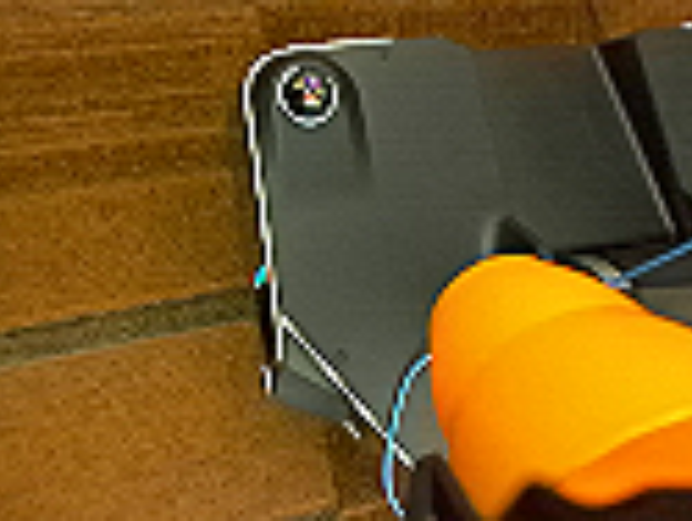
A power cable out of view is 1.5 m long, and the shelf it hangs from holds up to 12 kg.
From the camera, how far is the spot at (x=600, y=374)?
The camera is 12.5 cm from the spot at (x=600, y=374).
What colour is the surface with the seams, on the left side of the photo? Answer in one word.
Brown
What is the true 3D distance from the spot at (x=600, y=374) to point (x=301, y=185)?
Approximately 34.6 cm.
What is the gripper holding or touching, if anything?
It isn't clear from this photo whether the gripper is holding or touching anything.
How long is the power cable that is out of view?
1.5 m
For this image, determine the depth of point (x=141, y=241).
69.4 cm or so.
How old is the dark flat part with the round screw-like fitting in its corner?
The photo can't show its age.
